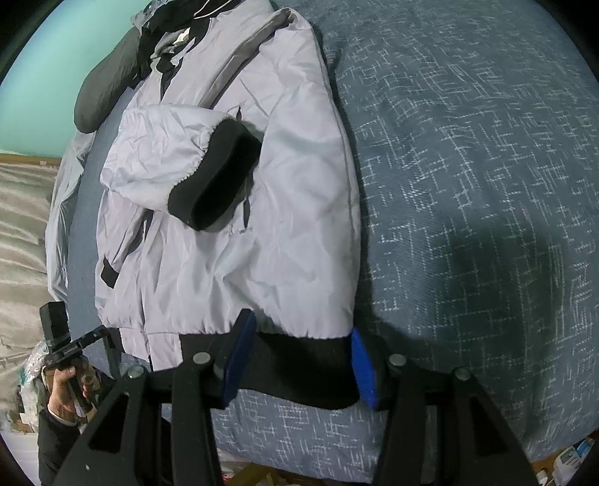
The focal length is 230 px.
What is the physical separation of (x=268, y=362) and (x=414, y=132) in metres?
0.171

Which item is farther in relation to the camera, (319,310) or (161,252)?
(161,252)

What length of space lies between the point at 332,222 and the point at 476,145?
104mm

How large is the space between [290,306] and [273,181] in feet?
0.255

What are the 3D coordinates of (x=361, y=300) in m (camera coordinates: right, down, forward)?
(0.036, 0.027, 0.127)

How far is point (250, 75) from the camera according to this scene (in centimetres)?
19.6

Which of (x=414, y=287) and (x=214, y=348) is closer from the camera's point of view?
(x=214, y=348)

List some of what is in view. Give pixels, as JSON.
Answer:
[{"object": "dark pillow", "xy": [105, 90]}]

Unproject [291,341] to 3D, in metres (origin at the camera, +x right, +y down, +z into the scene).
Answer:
(-0.003, 0.048, 0.120)

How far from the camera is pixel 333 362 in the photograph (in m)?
0.112

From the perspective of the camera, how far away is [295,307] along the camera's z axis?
11.9cm

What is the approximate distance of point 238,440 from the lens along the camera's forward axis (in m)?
0.150

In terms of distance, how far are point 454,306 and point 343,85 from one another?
0.608ft

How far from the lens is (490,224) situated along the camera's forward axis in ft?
0.296

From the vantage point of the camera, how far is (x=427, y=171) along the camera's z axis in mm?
112

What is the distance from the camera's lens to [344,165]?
0.125 m

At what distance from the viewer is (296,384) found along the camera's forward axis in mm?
117

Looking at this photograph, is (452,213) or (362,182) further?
(362,182)
